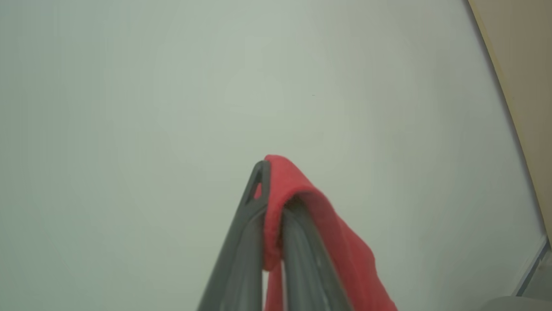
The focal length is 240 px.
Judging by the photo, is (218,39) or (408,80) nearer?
(218,39)

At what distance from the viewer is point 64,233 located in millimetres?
337

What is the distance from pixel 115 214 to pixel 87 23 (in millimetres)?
332

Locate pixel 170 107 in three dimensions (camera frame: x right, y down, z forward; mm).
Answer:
(-193, -88, 423)

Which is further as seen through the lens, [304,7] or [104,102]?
[304,7]

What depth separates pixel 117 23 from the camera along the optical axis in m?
0.400

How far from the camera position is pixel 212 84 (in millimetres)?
456

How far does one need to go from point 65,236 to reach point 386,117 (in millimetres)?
688

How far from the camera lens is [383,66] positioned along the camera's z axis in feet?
1.974

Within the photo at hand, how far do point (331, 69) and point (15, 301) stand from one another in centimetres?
70.5

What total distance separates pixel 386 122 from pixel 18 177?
0.723 meters

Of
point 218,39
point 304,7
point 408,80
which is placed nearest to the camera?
point 218,39

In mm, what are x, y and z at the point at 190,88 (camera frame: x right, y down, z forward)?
(-160, -125, 438)

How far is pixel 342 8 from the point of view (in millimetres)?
581

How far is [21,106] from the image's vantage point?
33.1 centimetres

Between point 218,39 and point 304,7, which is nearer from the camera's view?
point 218,39

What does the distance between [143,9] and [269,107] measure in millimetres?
295

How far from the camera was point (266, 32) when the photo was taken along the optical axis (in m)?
0.514

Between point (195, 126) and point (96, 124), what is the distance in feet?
0.535

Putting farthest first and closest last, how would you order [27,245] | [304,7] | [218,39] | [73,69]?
[304,7], [218,39], [73,69], [27,245]

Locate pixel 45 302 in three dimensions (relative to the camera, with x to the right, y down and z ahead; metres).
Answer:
(-0.344, 0.220, 0.311)

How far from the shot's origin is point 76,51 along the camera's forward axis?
1.219 ft

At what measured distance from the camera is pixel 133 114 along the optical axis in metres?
0.399
